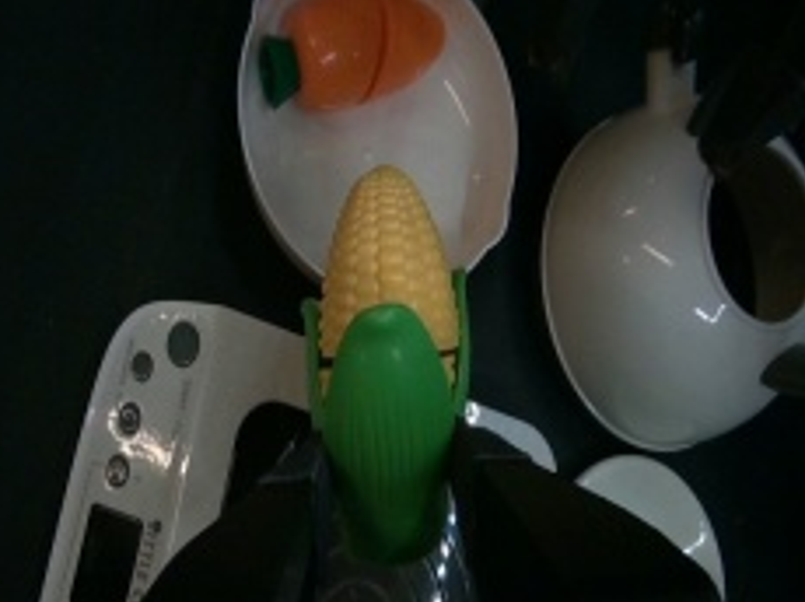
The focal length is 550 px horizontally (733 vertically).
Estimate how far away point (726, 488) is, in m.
0.27
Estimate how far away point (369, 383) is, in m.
0.11
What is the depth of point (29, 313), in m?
0.22
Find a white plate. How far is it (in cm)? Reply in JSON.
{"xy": [453, 127], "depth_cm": 25.2}
